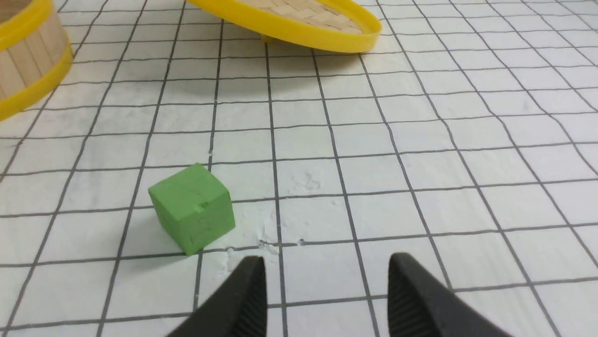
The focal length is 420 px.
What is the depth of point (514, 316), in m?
0.231
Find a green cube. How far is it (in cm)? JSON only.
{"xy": [189, 195], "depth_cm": 24.2}
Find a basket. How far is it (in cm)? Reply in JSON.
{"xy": [36, 54], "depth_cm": 35.9}
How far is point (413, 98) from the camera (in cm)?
38.2
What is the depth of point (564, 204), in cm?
29.2
